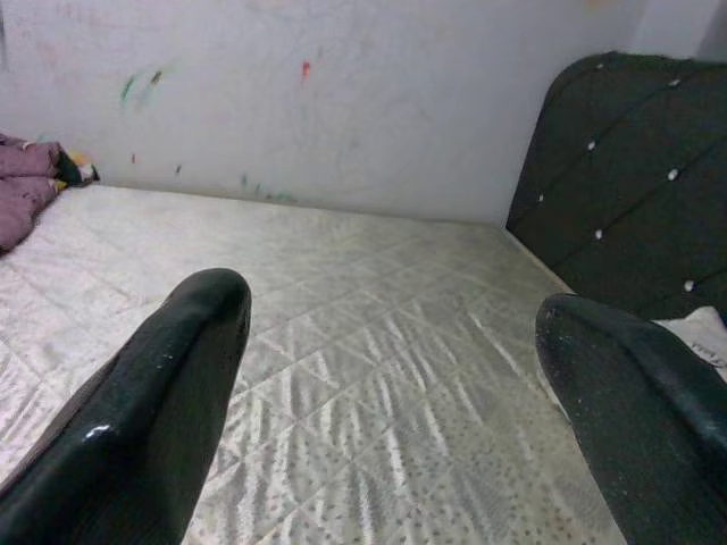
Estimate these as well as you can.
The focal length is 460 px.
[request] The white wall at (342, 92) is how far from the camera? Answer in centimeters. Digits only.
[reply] 126
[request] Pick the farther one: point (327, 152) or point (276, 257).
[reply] point (327, 152)
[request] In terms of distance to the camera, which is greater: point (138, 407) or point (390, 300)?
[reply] point (390, 300)
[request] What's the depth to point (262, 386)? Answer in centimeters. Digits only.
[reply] 68
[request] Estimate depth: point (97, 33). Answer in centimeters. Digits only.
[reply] 111
